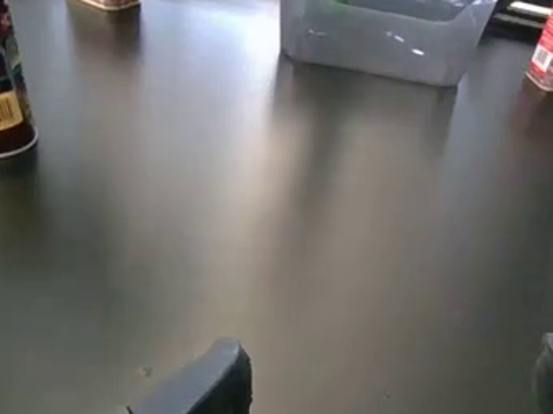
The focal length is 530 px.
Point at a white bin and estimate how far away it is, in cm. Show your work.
Pixel: (346, 36)
Endpoints: (281, 27), (482, 33)
Apparent size = √((482 − 281)² + (33 − 27)²) = 201 px
Physical size ≈ 20.7 cm
Distance = focal length × physical size ÷ apparent size = 530 × 20.7 ÷ 201 = 54.6 cm
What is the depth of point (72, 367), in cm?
25.5
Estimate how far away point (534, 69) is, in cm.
66.4
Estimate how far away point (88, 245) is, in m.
0.317
